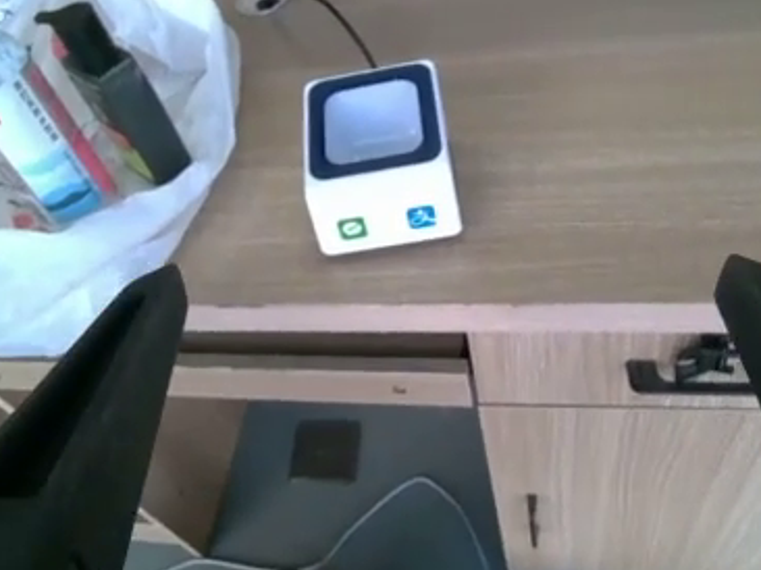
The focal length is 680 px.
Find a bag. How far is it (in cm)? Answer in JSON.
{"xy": [19, 281], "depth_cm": 43.4}
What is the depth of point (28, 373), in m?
0.60
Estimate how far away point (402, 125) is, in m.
0.44
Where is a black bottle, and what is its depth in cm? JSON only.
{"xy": [109, 78], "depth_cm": 48.0}
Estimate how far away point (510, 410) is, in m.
0.53
